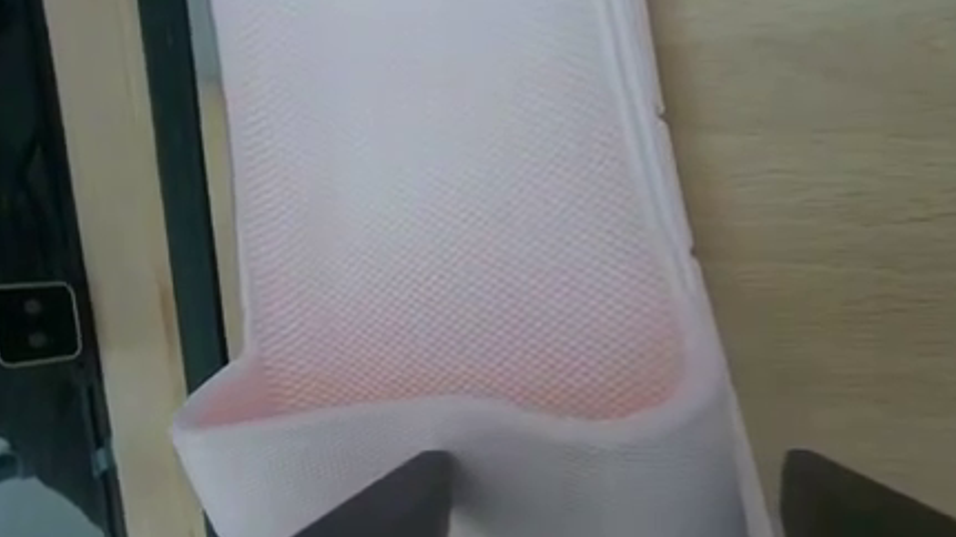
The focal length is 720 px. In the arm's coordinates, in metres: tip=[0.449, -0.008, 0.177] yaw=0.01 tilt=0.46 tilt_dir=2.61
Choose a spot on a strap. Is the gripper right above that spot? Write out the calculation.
Strap: pixel (564, 502)
Spot straight below the gripper: (629, 469)
Error right in the image ≈ -0.011 m
Error up in the image ≈ -0.007 m
Image right, in the arm's axes = (cos(yaw), sin(yaw)) = (cos(0.01), sin(0.01)) = (1.000, 0.010)
Image up, in the arm's axes = (-sin(yaw), cos(yaw)) = (-0.010, 1.000)
Move = error right · image right + error up · image up = -0.011 · (1.000, 0.010) + (-0.007) · (-0.010, 1.000) = (-0.011, -0.007) m
New position = tip + move = (0.449, -0.008) + (-0.011, -0.007) = (0.438, -0.015) m
Distance to move = √((-0.011)² + (-0.007)²) = 0.013 m
Lined up (within 0.02 m)? 0.013 < 0.02, so yes
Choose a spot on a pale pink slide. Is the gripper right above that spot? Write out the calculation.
Pale pink slide: pixel (431, 191)
Spot straight below the gripper: (629, 469)
Error right in the image ≈ -0.042 m
Error up in the image ≈ 0.044 m
Image right, in the arm's axes = (cos(yaw), sin(yaw)) = (cos(0.01), sin(0.01)) = (1.000, 0.010)
Image up, in the arm's axes = (-sin(yaw), cos(yaw)) = (-0.010, 1.000)
Move = error right · image right + error up · image up = -0.042 · (1.000, 0.010) + 0.044 · (-0.010, 1.000) = (-0.042, 0.044) m
New position = tip + move = (0.449, -0.008) + (-0.042, 0.044) = (0.407, 0.036) m
Distance to move = √((-0.042)² + 0.044²) = 0.061 m
Lined up (within 0.02 m)? 0.061 ≥ 0.02, so no
